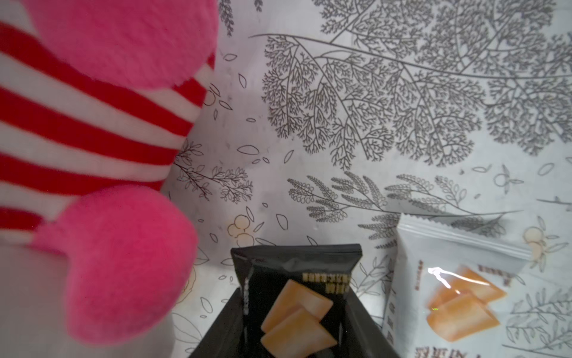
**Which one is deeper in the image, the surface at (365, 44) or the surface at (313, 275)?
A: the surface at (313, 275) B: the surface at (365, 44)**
B

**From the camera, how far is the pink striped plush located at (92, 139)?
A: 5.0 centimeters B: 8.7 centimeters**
A

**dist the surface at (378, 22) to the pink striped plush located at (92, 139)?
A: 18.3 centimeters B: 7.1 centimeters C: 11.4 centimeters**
C

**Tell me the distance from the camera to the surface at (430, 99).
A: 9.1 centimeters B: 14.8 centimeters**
A

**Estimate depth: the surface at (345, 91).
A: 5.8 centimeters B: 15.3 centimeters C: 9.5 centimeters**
C

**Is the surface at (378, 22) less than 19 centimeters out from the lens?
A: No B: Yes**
B

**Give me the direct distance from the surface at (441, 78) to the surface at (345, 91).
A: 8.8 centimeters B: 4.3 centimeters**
B

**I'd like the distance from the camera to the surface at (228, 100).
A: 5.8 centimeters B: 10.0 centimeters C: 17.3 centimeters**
B

